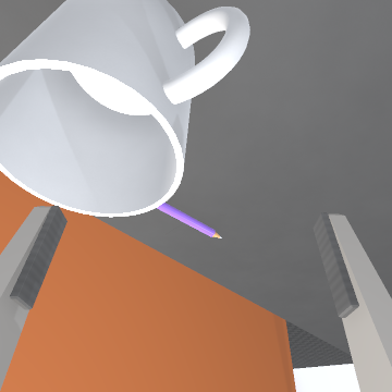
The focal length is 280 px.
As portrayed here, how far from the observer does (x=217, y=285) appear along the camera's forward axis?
98.1 cm

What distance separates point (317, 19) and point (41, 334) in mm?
616

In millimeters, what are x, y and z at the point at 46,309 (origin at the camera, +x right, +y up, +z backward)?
(-283, -216, -547)

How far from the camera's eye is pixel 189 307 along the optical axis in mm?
838

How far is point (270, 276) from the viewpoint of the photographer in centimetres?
42.2

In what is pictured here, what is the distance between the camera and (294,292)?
1.523ft

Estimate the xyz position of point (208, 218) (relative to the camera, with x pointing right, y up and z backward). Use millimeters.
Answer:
(15, -25, -317)

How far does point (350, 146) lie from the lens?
23.0cm

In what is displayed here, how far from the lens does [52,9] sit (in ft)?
0.546

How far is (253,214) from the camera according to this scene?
306 mm

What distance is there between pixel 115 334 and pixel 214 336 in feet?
1.154

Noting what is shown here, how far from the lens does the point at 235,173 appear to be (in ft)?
0.856

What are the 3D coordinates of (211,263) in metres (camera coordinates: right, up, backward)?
(0.023, -0.094, -0.398)

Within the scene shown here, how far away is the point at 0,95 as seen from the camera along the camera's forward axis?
122mm
